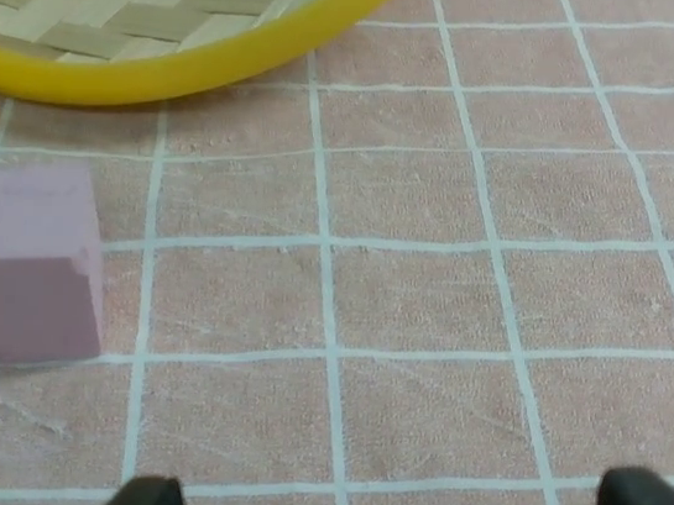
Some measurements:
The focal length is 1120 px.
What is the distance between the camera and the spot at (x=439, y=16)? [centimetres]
The camera is 40.9 cm from the spot at (x=439, y=16).
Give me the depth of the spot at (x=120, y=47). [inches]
It's 14.5 in away.
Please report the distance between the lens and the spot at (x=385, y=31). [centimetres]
I'd say 40.0 cm.
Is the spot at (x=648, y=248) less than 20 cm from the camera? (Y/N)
N
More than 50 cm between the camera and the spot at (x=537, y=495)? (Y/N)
N
